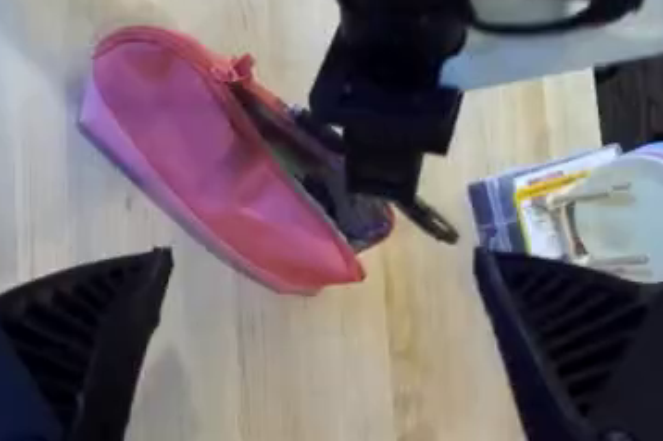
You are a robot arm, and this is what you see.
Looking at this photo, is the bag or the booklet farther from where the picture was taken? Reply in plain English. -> The booklet is farther.
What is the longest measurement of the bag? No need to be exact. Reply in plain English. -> Approximately 0.23 meters.
